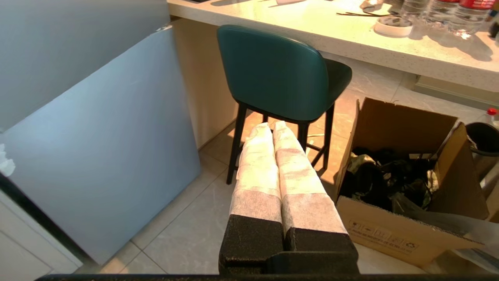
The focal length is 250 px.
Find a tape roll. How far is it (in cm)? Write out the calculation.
Pixel: (392, 25)
Edges: (375, 24), (411, 28)
Span in the image = sqrt((411 - 375)**2 + (28 - 24)**2) = 36 px
Actual span ~ 8.5 cm
Distance from the camera = focal length * actual span / span in the image = 250 * 8.5 / 36 = 59.0 cm
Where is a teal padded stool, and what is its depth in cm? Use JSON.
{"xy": [286, 83], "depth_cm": 77.0}
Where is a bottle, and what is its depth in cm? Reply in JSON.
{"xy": [472, 16], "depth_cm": 60.2}
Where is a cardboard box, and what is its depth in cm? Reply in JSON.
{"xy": [406, 129], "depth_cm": 115.5}
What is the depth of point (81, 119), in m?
0.744
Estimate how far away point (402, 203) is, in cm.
102.0
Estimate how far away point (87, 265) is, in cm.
106.9
